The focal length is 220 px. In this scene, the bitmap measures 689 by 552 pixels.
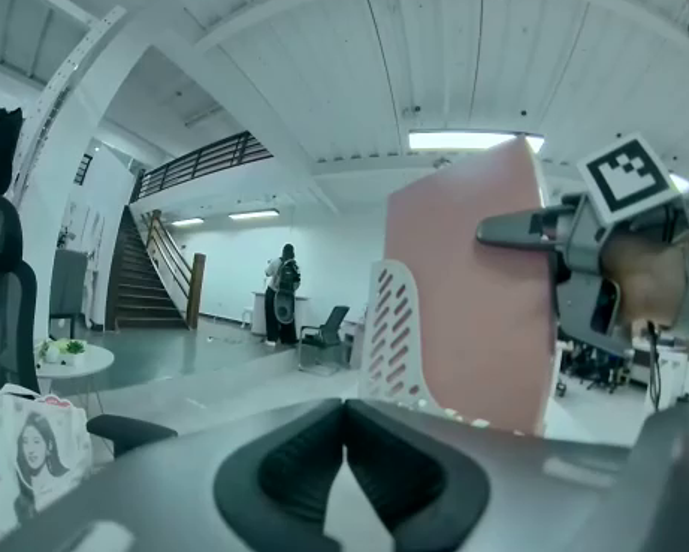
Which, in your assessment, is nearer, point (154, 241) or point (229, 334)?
point (229, 334)

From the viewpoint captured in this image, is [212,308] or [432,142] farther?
[212,308]

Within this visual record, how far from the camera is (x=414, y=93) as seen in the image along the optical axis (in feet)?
5.399

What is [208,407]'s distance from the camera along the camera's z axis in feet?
5.299

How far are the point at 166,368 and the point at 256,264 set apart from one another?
280.8cm

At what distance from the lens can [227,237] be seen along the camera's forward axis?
4452 millimetres

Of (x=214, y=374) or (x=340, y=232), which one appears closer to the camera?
(x=214, y=374)

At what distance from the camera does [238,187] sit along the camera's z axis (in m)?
3.394

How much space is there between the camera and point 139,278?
3.270 meters

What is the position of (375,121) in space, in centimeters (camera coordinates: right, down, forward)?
(32.5, -158.1, 206.8)

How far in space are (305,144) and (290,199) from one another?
61.93 inches

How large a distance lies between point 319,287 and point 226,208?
8.871 ft

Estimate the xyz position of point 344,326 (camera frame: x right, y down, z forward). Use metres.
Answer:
(0.002, 0.772, 3.359)

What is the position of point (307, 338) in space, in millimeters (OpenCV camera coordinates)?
(-531, 895, 3108)

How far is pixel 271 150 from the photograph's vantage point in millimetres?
2279

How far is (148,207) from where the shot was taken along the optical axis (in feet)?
14.089

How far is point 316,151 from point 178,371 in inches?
111.33

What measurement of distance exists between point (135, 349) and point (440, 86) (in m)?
3.840

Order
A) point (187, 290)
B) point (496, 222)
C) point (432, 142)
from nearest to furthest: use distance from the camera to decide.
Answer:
point (496, 222), point (432, 142), point (187, 290)

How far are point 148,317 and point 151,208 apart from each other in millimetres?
2980

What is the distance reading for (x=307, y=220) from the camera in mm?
4040

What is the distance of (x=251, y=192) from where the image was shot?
3.486 metres

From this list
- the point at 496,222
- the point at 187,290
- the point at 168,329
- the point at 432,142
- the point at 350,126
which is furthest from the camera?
the point at 187,290
